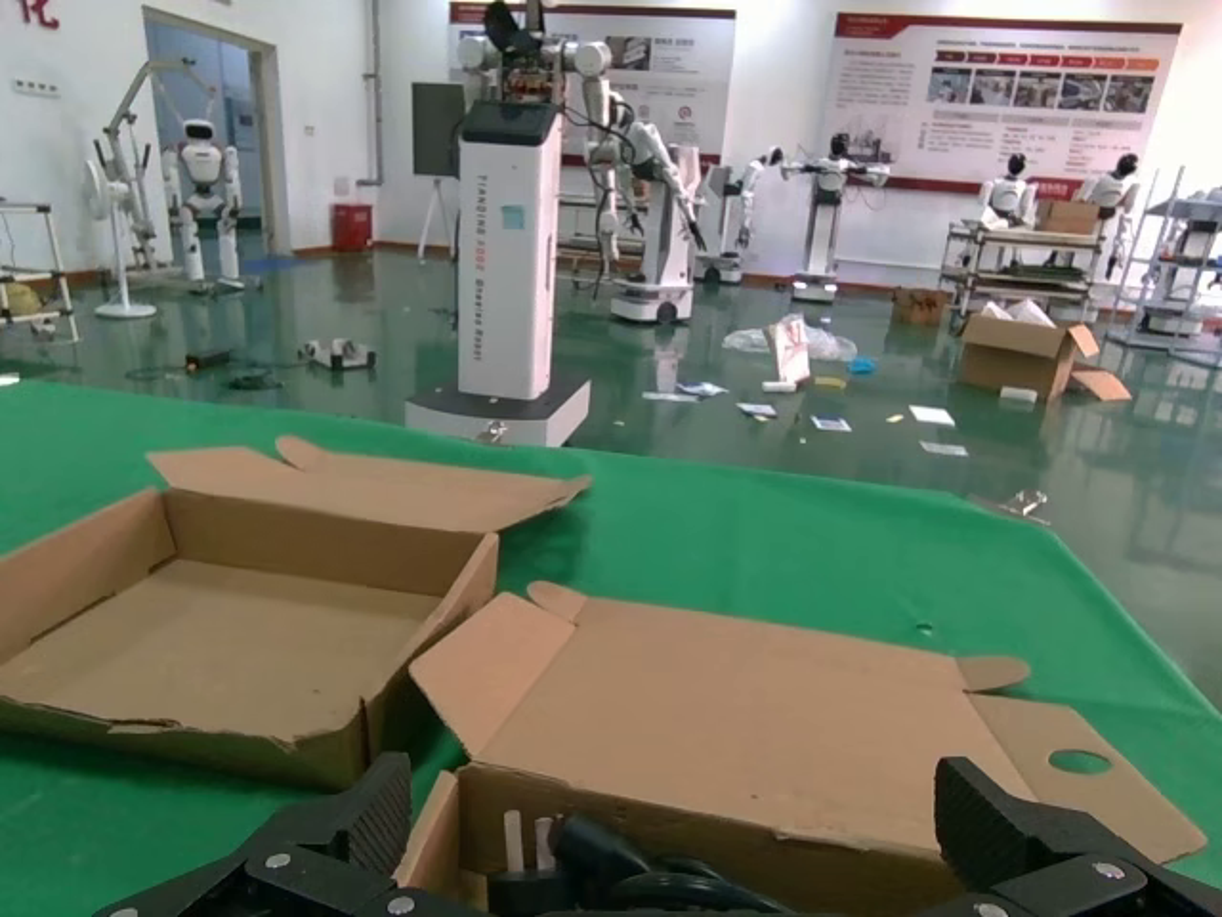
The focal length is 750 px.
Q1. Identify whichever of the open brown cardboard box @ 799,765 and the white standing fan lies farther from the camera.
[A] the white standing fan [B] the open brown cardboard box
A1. [A]

